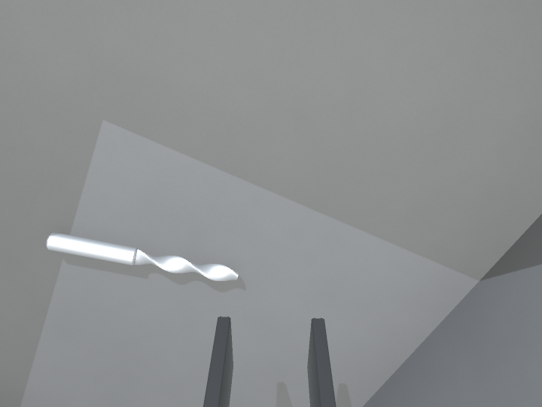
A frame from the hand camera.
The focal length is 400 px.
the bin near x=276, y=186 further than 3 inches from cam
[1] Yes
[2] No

1

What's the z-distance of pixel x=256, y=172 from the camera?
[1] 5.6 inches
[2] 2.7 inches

1

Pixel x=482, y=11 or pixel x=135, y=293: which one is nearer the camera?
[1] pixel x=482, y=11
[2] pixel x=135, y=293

1

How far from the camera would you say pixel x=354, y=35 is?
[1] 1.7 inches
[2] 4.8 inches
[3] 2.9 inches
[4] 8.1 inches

2

